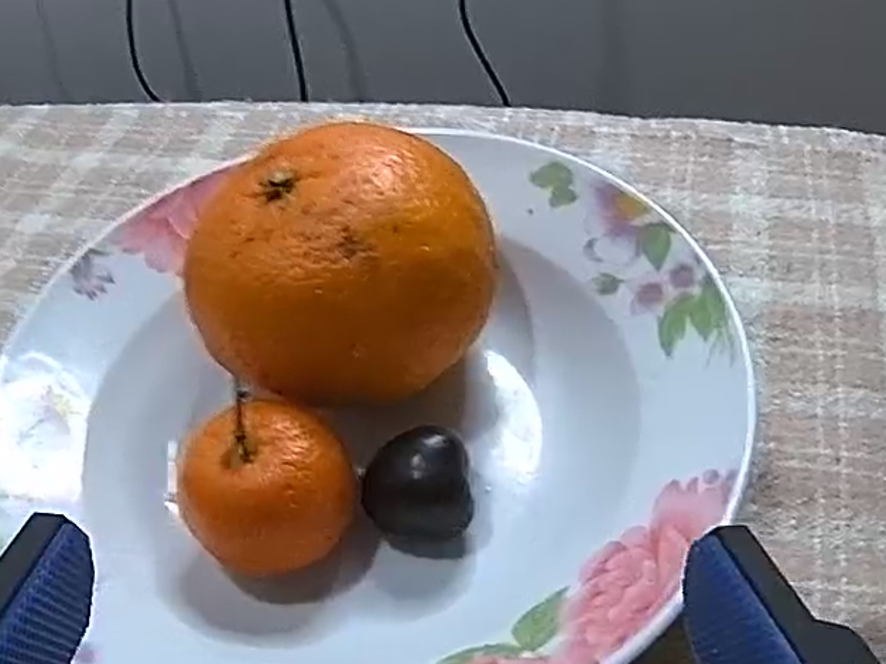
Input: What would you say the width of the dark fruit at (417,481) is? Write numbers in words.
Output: Two centimetres.
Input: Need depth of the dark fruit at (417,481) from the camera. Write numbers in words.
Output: Eighteen centimetres.
